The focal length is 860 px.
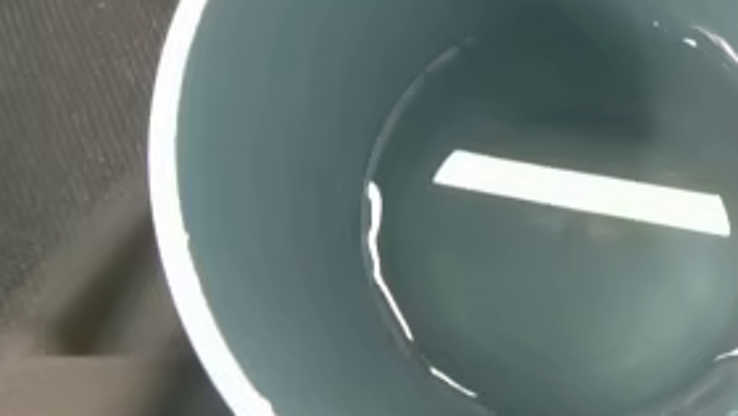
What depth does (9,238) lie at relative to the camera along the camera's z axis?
190 mm

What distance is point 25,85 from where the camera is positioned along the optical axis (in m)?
0.195

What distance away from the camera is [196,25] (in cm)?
8.5

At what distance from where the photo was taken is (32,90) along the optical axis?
0.195m

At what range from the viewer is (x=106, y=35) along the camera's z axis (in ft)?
0.635

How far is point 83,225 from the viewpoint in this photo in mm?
187
